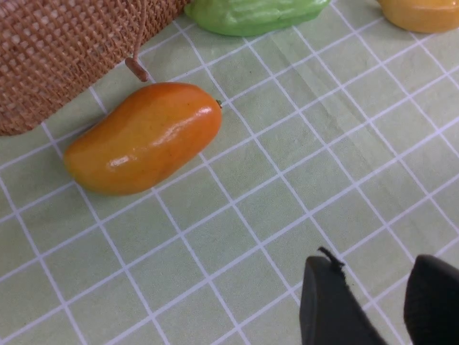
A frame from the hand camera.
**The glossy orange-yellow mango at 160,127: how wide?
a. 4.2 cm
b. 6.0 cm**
b.

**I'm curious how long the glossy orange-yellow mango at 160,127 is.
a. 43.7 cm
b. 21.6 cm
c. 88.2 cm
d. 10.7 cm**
d.

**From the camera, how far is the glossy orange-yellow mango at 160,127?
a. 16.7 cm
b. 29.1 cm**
b.

